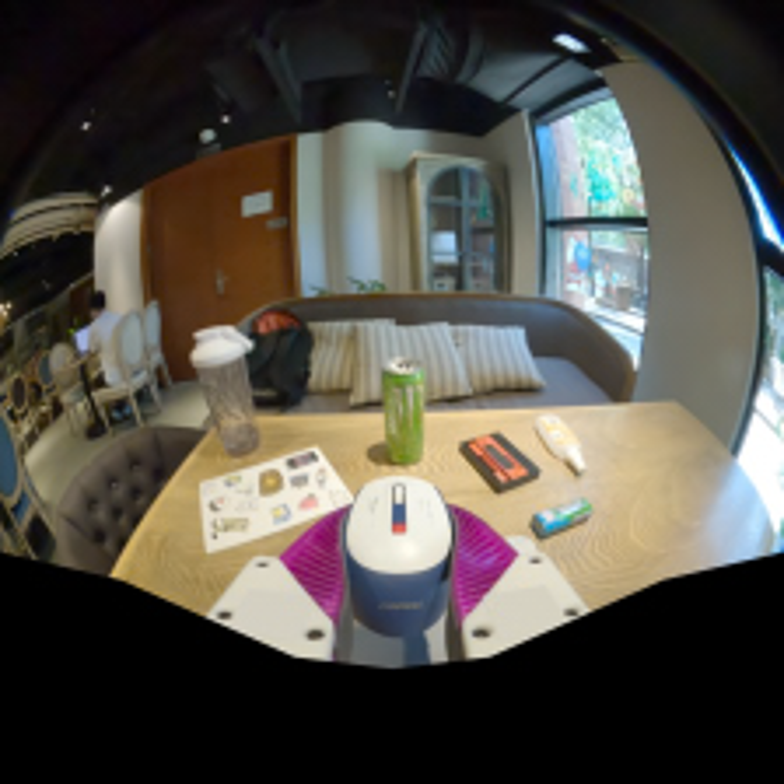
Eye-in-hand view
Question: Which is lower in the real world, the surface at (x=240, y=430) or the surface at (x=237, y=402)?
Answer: The surface at (x=240, y=430)

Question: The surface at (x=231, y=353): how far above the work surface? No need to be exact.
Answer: Approx. 181 mm

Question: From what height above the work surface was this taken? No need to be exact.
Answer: Approx. 301 mm

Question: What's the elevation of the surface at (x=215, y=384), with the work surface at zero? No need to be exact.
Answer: Approx. 139 mm

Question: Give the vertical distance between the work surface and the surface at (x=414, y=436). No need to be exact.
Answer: Approx. 49 mm

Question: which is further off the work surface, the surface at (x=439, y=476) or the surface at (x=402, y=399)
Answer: The surface at (x=402, y=399)

